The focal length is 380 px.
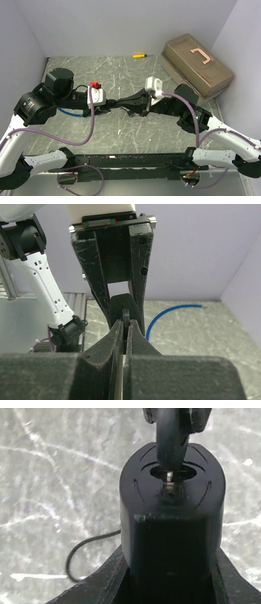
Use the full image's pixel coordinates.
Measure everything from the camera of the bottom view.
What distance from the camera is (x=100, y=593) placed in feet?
0.31

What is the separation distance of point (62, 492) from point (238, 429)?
0.961 ft

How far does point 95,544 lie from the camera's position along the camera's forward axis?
1.889 feet

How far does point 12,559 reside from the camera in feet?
2.03

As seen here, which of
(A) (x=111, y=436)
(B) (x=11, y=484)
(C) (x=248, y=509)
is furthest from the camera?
(B) (x=11, y=484)

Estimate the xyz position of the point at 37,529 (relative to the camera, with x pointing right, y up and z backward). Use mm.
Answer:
(-141, -37, -618)

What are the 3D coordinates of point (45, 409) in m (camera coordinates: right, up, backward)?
(-0.142, 0.166, -0.679)

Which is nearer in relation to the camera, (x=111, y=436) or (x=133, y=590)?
(x=133, y=590)

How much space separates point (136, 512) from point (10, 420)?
65.4cm

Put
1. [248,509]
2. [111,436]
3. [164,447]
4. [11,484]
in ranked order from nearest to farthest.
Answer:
[164,447]
[248,509]
[111,436]
[11,484]

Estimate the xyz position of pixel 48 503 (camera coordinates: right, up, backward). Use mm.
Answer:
(-127, 4, -625)

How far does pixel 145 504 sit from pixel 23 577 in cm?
54.2

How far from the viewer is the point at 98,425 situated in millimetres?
632

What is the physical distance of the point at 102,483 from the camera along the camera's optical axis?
60.0 cm

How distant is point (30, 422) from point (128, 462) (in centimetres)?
60.9

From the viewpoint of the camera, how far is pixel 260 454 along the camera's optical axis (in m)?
0.52

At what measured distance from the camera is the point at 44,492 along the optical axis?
2.074ft

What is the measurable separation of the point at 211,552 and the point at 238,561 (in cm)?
41.5

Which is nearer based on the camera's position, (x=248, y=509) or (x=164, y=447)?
(x=164, y=447)

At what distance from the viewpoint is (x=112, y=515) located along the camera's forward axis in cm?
57.9

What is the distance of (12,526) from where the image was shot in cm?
63.6

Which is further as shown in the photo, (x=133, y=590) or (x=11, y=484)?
(x=11, y=484)

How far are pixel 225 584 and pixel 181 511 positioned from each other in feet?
0.07
